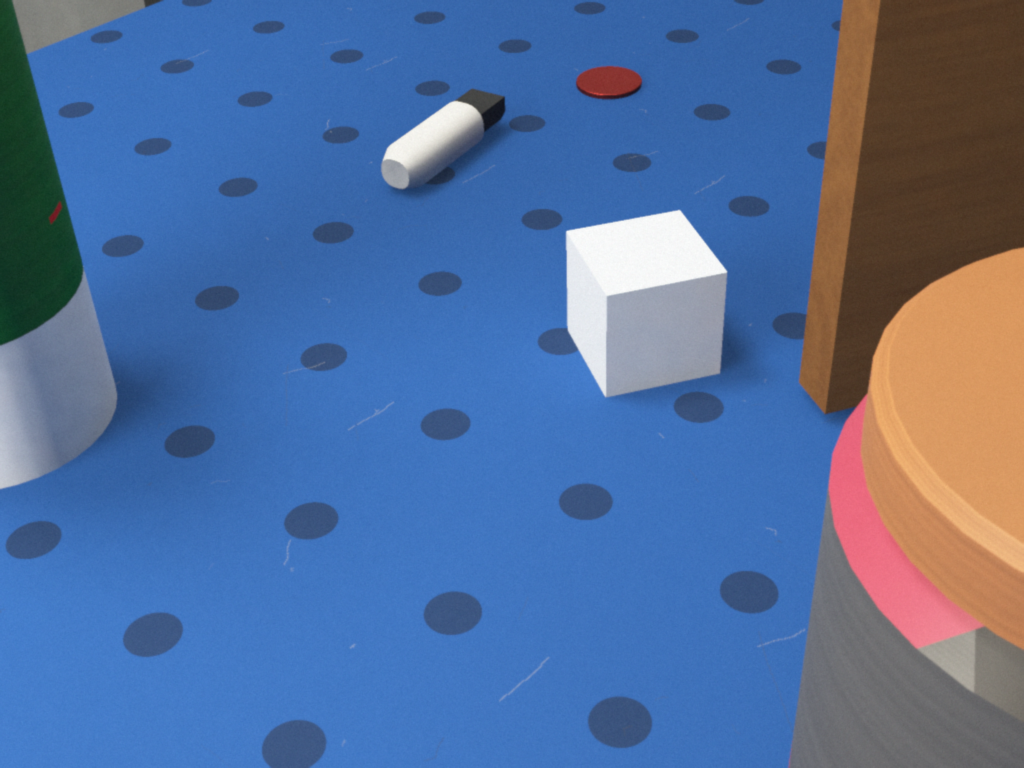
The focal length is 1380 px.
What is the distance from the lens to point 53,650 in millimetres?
297

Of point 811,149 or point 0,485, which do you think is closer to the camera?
point 0,485

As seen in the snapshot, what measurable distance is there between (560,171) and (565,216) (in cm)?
2.9

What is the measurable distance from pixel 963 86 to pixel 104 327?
23.9 cm

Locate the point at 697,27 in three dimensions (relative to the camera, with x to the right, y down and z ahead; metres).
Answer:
(0.073, -0.140, 0.542)

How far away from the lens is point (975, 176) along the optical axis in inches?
12.41

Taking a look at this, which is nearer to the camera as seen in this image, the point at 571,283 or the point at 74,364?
the point at 74,364

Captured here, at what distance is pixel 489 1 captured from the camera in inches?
22.44

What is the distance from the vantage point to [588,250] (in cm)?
35.6

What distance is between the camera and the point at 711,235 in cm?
42.0

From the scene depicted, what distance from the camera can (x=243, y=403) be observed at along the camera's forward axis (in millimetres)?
362

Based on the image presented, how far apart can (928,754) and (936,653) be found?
17 millimetres

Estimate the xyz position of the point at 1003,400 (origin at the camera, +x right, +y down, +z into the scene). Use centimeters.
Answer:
(6.2, 0.2, 17.5)

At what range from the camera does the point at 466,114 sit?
0.459 metres

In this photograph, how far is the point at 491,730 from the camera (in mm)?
276

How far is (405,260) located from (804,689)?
0.232 m

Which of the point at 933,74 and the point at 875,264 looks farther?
the point at 875,264
